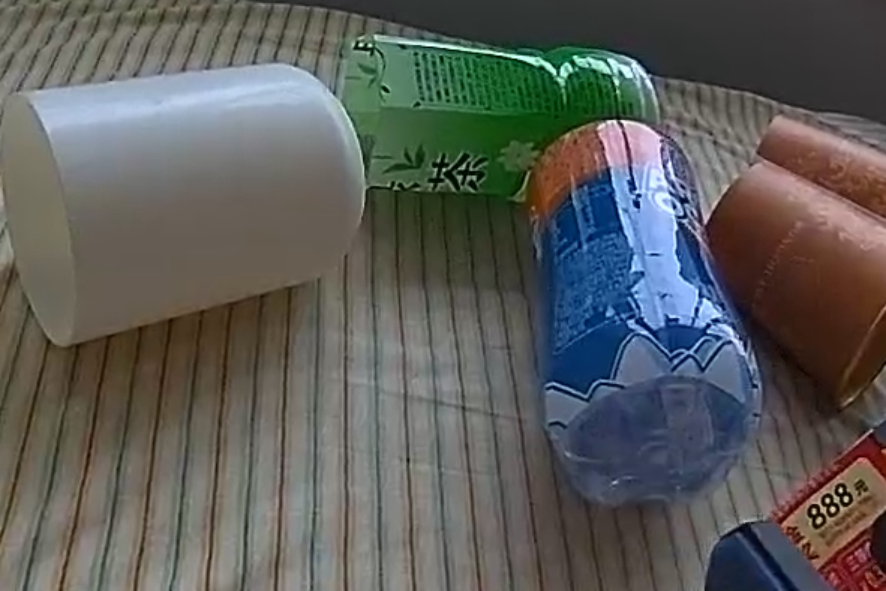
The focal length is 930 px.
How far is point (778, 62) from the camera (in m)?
0.59
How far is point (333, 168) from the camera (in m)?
0.27
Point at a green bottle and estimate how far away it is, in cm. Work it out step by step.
Position in the image: (443, 114)
Opposite edges: (494, 196), (502, 48)
Span in pixels = √((502 - 494)² + (196 - 48)²) = 148 px
True span ≈ 5.5 cm
Distance = focal length × true span / span in pixels = 930 × 5.5 / 148 = 34.6 cm
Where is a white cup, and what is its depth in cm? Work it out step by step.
Position in the image: (167, 197)
Opposite edges: (158, 75), (210, 306)
Span in pixels = √((210 - 158)² + (306 - 75)²) = 237 px
True span ≈ 6.7 cm
Distance = focal length × true span / span in pixels = 930 × 6.7 / 237 = 26.3 cm
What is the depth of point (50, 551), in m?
0.22
